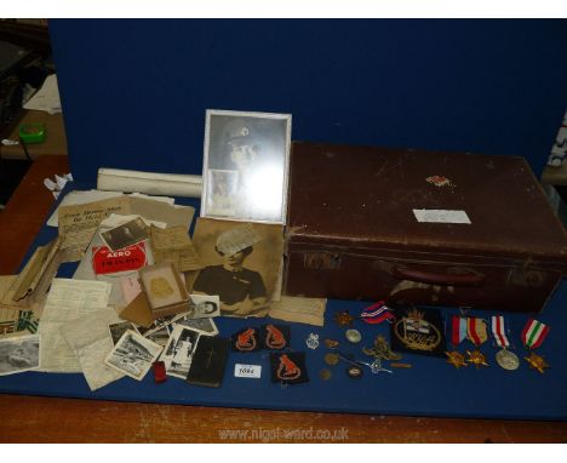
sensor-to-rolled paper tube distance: 1.360 m
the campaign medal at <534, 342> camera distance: 1.159 m
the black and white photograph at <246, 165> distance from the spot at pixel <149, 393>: 0.444 m
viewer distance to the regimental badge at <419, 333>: 1.159 m
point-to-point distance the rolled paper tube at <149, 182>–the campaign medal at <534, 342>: 0.763 m
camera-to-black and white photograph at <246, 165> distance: 1.274 m
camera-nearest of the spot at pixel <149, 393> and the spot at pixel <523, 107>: the spot at pixel <149, 393>
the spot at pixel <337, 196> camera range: 1.181 m
